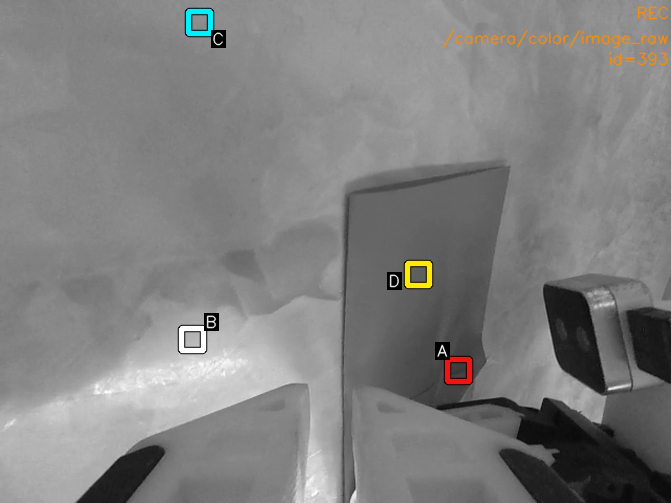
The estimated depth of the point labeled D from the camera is 16.3 centimeters.
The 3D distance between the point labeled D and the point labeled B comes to 9.1 centimeters.
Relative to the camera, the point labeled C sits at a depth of 8.9 centimeters.
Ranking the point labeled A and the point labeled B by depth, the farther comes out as the point labeled A.
